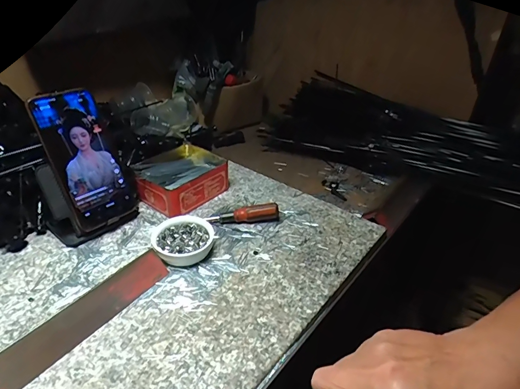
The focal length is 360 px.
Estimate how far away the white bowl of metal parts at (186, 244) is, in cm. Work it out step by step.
Opposite edges: (150, 241), (214, 241)
True span across the view ≈ 7.8 cm
Span in the image = 214 - 150 = 64 px
Distance from the camera = focal length · true span / span in the image = 360 · 7.8 / 64 = 43.9 cm
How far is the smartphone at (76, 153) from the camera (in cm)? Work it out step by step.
Opposite edges: (57, 92), (110, 225)
True span across the view ≈ 18.0 cm
Span in the image = √((110 - 57)² + (225 - 92)²) = 143 px
Distance from the camera = focal length · true span / span in the image = 360 · 18.0 / 143 = 45.3 cm
